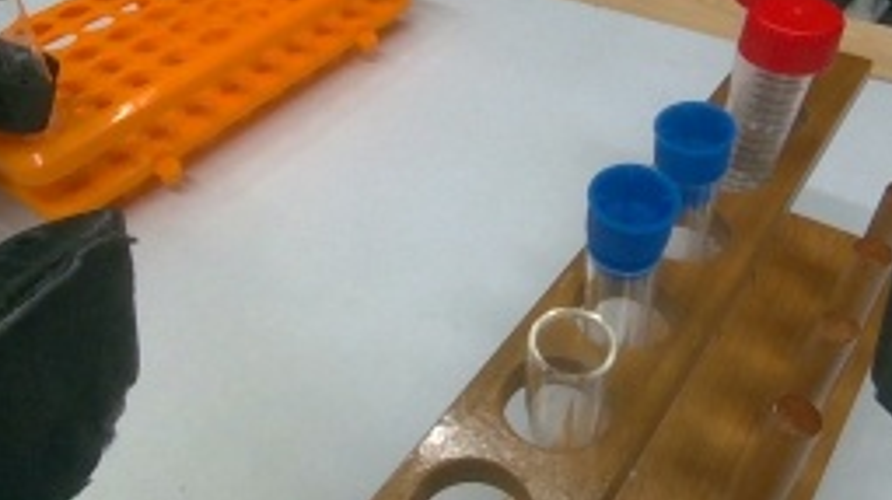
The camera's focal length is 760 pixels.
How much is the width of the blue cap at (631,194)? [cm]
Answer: 1.5 cm
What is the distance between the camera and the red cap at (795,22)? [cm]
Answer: 16.7 cm
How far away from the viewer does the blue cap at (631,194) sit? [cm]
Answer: 14.1 cm
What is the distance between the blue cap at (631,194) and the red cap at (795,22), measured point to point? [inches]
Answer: 2.5 in
